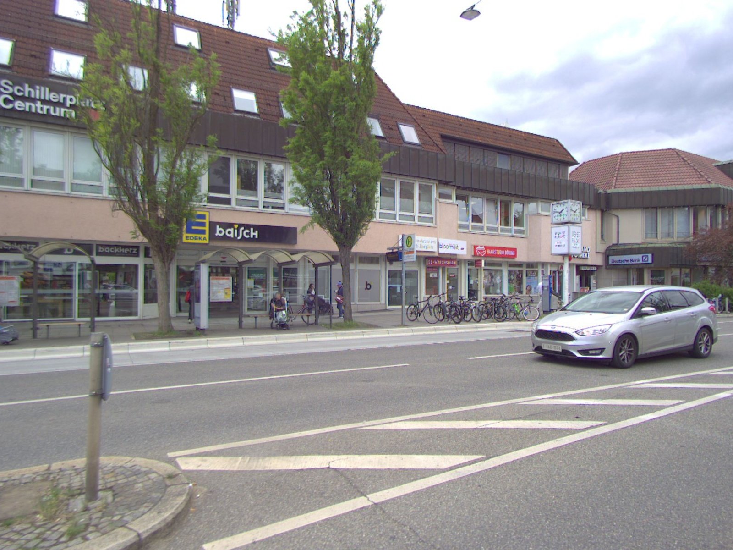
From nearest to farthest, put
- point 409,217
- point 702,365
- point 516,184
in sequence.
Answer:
point 702,365
point 409,217
point 516,184

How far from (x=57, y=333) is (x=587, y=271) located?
113 feet

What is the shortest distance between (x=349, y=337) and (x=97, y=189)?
11861 mm

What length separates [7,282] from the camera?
12.8m

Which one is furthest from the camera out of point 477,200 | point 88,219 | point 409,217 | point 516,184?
point 477,200

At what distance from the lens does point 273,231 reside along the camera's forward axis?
67.2ft

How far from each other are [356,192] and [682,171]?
100ft

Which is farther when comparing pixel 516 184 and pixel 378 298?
pixel 516 184

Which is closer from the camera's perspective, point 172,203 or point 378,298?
point 172,203

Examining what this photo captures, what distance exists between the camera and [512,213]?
31380 mm

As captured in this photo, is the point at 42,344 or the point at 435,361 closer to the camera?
the point at 435,361

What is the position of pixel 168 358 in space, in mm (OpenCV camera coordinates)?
(-4217, 1699, 9473)

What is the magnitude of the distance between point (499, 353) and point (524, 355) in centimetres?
50

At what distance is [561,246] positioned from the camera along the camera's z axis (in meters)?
21.5

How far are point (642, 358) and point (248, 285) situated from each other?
17.4m

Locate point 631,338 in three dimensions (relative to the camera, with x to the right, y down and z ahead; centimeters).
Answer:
(486, 111, 842)

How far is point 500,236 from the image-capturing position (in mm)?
29626

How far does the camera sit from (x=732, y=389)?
20.8 feet

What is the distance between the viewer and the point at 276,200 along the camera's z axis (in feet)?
68.9

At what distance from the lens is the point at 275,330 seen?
1453cm

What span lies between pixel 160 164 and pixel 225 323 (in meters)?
5.82

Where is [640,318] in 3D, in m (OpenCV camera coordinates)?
(5.21, 0.80, 8.77)

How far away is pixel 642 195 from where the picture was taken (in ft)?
111
